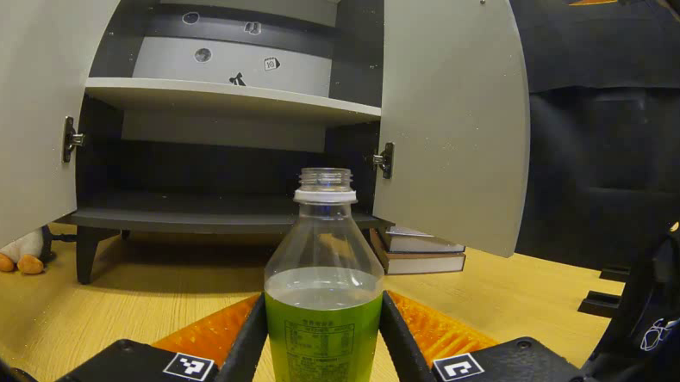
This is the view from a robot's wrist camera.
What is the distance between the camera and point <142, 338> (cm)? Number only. 20.7
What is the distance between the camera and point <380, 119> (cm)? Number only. 42.8
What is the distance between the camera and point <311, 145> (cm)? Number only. 62.9
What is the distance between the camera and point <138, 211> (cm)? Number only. 30.4
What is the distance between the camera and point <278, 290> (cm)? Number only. 10.9
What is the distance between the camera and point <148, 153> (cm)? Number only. 45.5
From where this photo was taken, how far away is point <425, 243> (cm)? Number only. 51.0
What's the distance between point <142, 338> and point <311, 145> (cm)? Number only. 54.8
